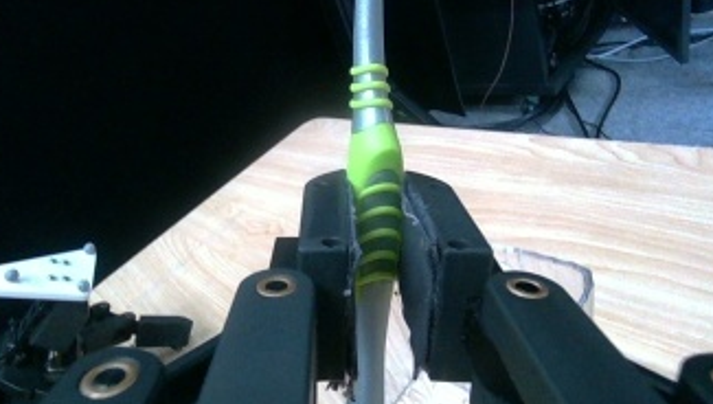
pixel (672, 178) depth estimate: 345 millimetres
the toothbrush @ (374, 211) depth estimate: 98 millimetres
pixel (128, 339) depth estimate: 344 millimetres
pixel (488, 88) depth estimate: 1633 millimetres
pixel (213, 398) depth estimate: 52 millimetres
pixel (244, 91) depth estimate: 1235 millimetres
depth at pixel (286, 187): 524 millimetres
